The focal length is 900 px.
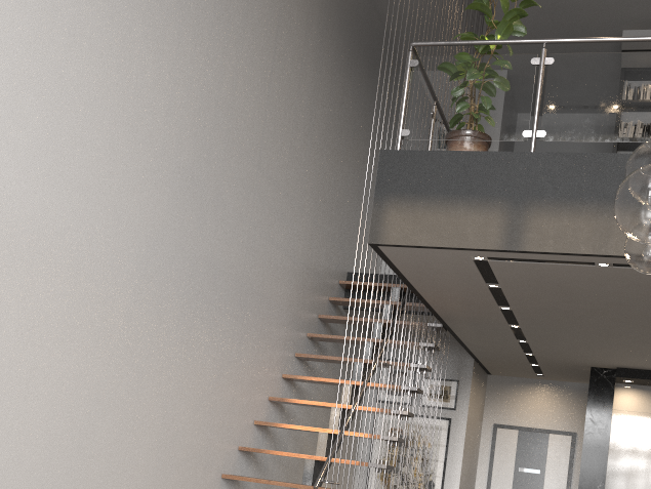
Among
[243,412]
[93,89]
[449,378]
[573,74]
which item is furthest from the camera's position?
[449,378]

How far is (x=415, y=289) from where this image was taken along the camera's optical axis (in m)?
6.70

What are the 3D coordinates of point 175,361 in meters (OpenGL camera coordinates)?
(-0.97, -0.75, -5.76)

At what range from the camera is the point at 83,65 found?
188 inches

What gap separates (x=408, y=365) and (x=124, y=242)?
2894 millimetres

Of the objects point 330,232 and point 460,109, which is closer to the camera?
point 460,109

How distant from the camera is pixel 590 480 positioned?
890 centimetres

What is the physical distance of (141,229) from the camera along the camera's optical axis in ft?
17.5

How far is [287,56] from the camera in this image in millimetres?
7408

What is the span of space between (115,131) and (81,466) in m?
1.83

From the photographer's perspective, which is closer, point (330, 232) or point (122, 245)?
point (122, 245)

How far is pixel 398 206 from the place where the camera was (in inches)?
220

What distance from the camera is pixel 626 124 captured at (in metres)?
5.40

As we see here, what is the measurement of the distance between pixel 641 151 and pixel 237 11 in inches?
162

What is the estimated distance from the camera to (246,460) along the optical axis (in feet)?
22.6

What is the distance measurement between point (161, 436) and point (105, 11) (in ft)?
8.18

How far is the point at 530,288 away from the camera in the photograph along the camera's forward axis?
243 inches

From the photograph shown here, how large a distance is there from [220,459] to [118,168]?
7.99ft

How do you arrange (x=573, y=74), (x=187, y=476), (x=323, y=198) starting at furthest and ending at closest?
1. (x=323, y=198)
2. (x=187, y=476)
3. (x=573, y=74)

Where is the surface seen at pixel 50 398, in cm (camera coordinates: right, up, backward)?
(-140, -78, -450)

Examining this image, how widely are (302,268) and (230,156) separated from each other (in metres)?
1.76

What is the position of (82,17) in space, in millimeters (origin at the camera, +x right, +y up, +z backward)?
(-1220, 1119, -4751)

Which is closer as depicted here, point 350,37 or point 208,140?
point 208,140
